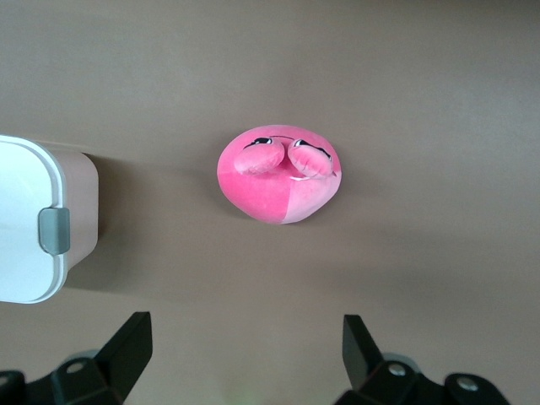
To bring the tool in line with the toy at x=278, y=170, nudge it right.
Taken left-right from the claw, the lid at x=35, y=215 is located 30.5 centimeters to the left.
Measured along the approach axis, the fingertips are short of the lid at x=35, y=215 by 27.6 centimeters.
In the pointing direction, the distance still to close between the jaws and the toy at x=278, y=170 is 26.3 centimeters.
To line up on the toy at x=278, y=170, the camera view shows the gripper should go up.
